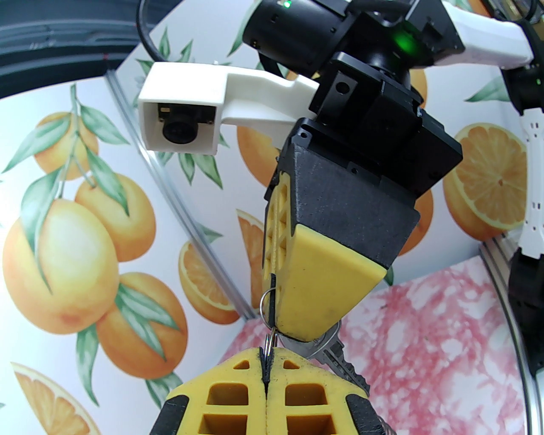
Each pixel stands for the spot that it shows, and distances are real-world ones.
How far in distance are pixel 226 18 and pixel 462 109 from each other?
0.588 m

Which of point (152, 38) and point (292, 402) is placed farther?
point (152, 38)

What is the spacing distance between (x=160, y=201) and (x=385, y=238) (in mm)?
788

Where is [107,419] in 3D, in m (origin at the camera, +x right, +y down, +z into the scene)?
(-0.346, 0.437, 0.422)

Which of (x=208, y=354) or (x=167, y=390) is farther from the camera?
(x=208, y=354)

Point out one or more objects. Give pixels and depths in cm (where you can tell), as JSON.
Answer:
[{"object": "small ring", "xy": [269, 341]}, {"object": "thin dark strip", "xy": [273, 300], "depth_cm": 10.6}]

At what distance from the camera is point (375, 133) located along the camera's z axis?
4.33 inches

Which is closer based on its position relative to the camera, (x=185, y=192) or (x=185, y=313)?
(x=185, y=313)

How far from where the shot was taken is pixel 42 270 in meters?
0.453

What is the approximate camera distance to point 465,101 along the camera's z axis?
45.2 centimetres

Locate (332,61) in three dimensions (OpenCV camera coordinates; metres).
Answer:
(0.027, -0.064, 0.101)

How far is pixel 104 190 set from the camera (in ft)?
2.136

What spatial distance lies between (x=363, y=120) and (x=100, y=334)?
64.5 centimetres

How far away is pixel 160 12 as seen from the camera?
2488 millimetres

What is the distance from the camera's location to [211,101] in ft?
0.381

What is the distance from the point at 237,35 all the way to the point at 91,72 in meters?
2.586

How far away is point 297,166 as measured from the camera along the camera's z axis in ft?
0.335

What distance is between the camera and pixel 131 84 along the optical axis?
0.737m
